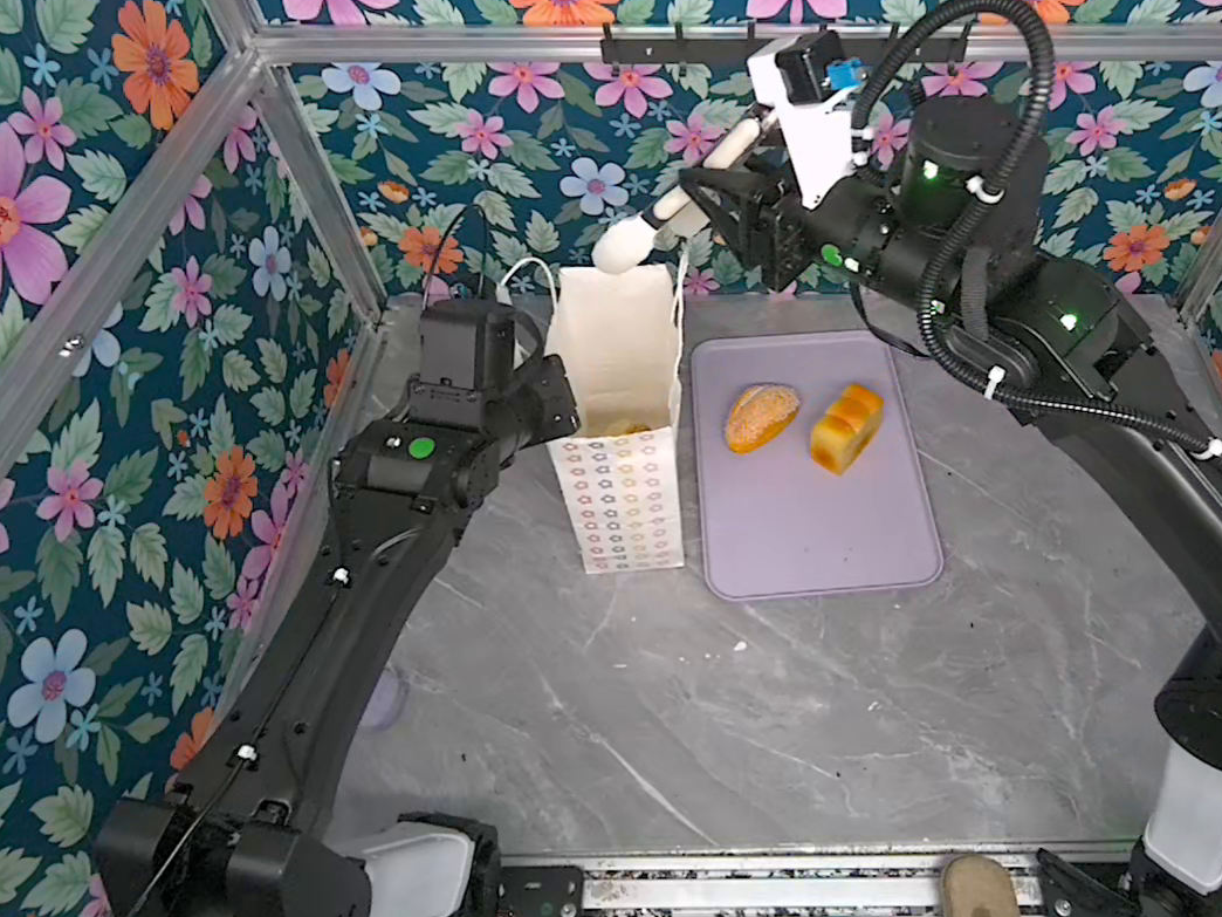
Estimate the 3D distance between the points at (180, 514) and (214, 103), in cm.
42.1
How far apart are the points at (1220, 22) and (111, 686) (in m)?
1.30
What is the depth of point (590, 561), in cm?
94.6
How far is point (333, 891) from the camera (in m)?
0.43
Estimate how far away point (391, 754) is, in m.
0.86
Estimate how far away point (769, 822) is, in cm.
81.1
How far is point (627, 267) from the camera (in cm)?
67.5
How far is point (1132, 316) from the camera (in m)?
0.46
